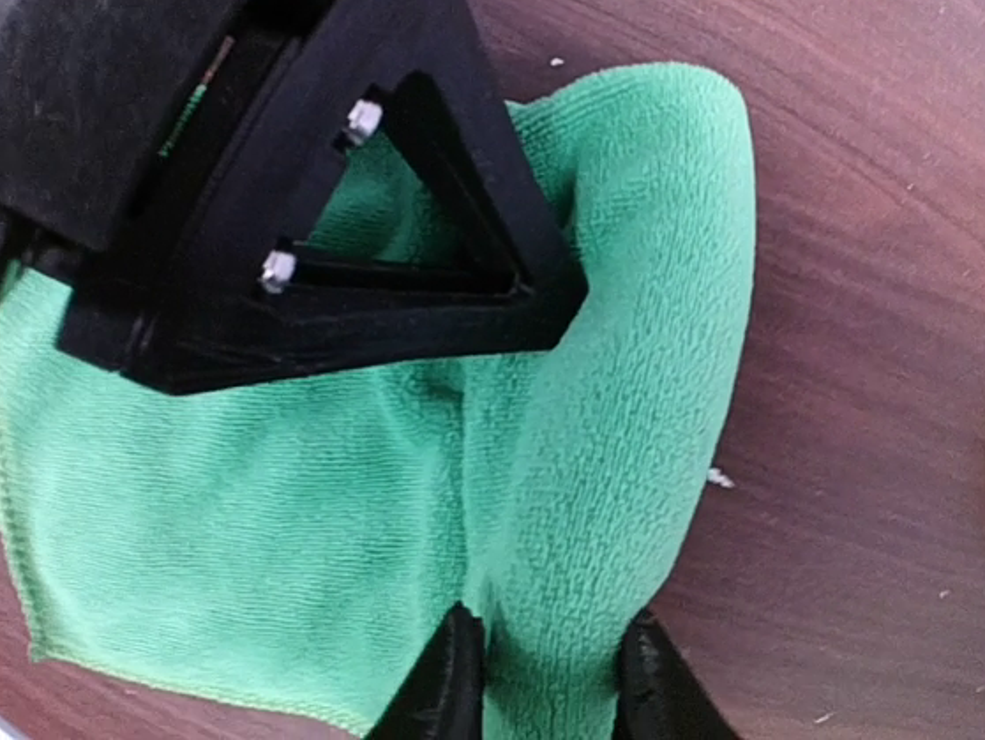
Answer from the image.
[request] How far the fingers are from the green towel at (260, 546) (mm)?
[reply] 75
